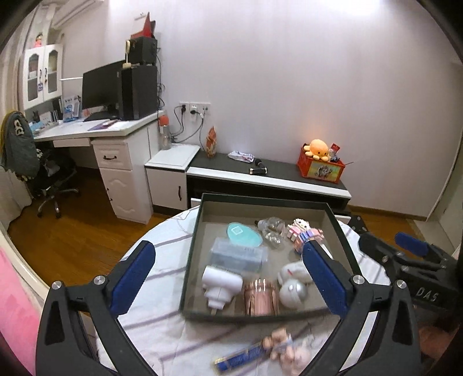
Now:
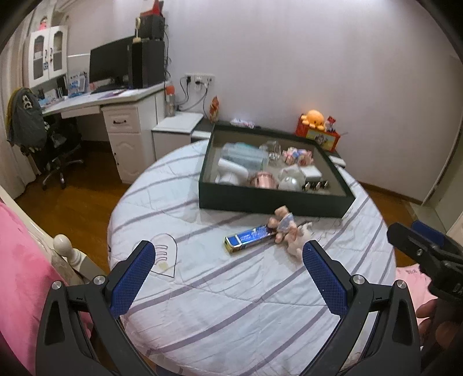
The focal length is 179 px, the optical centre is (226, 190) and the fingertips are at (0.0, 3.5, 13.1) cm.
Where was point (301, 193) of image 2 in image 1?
[305, 312]
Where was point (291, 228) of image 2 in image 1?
[287, 357]
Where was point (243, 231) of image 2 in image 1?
[234, 353]
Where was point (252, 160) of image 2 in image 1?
[248, 260]
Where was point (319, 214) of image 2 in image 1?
[324, 315]
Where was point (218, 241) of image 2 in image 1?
[206, 361]
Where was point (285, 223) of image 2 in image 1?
[282, 347]
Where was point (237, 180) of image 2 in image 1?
[228, 294]
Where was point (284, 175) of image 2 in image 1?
[288, 277]
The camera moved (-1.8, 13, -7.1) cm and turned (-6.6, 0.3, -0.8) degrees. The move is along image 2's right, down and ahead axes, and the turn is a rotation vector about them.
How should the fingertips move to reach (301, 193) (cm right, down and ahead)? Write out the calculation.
Match in image 1: (305, 312)
Lens distortion: too large to triangulate
Depth ≈ 25.7 cm
Right of the camera ≈ 11.5 cm
Down from the camera ≈ 0.5 cm
Offset = (right, down, depth) - fingertips = (11.5, 0.5, 25.7) - (0.0, 3.5, 13.1) = (11.5, -3.0, 12.6) cm
Is that point where the fingertips would close? no
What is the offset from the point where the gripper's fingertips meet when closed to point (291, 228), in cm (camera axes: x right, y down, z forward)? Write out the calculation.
Match in image 1: (287, 357)
Lens distortion: too large to triangulate
Depth ≈ 22.4 cm
Right of the camera ≈ 8.6 cm
Down from the camera ≈ 5.2 cm
Offset = (right, down, depth) - fingertips = (8.6, 5.2, 22.4) - (0.0, 3.5, 13.1) = (8.6, 1.7, 9.3) cm
Is that point where the fingertips would close? no
